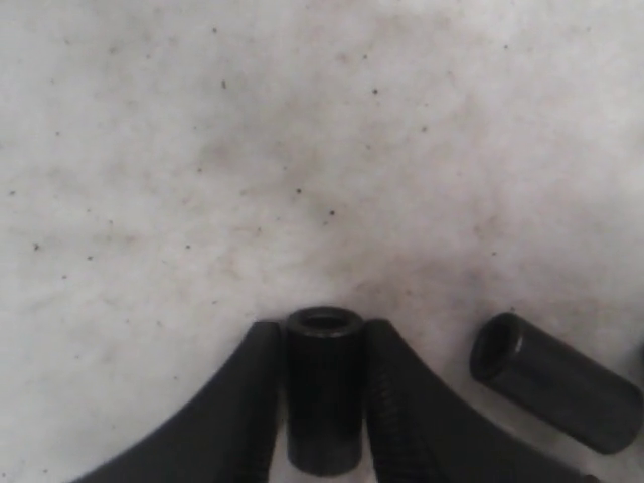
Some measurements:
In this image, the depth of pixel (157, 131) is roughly 11 centimeters.
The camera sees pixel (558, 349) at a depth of 11 centimeters.
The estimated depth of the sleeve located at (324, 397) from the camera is 11 centimeters.
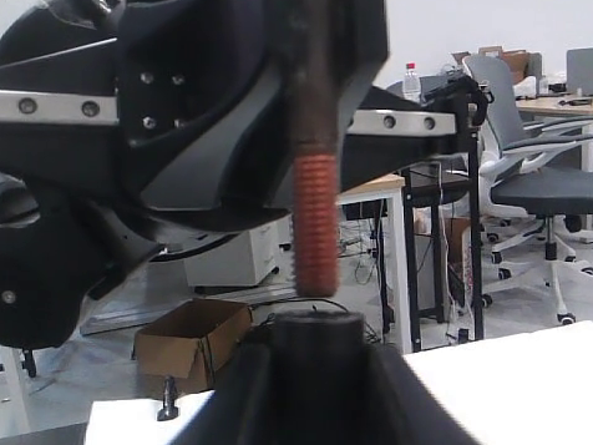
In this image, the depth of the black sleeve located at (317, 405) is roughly 11 centimeters.
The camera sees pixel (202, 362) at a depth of 191 centimeters.
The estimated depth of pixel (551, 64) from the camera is 384 centimeters.
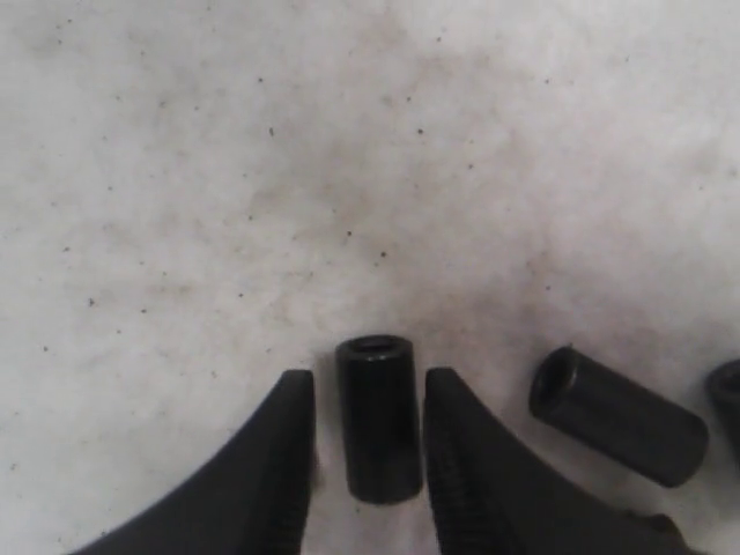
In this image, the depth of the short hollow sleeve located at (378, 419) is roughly 12 centimeters.
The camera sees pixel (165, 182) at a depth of 13 centimeters.
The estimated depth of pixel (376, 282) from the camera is 13 centimeters.
